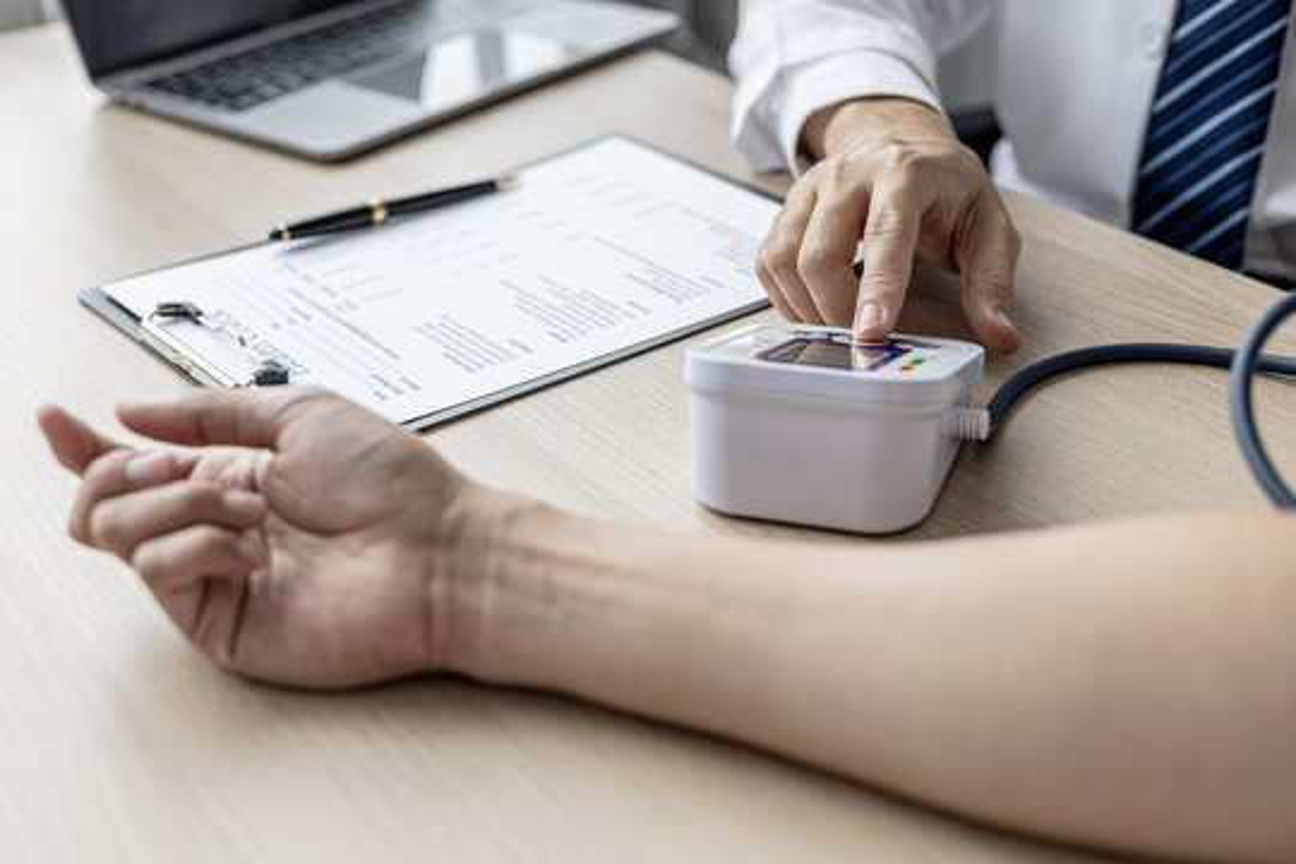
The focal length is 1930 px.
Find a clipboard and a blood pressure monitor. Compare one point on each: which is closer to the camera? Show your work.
Clipboard: pixel (267, 366), depth: about 79.3 cm
Blood pressure monitor: pixel (829, 423), depth: about 69.4 cm
Compare the depths: 69.4 < 79.3
Closer: blood pressure monitor
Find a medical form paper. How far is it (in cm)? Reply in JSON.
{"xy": [486, 286], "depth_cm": 86.8}
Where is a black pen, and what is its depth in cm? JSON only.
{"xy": [387, 210], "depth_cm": 92.6}
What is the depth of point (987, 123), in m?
1.157
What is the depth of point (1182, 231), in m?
1.034
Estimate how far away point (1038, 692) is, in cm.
60.9
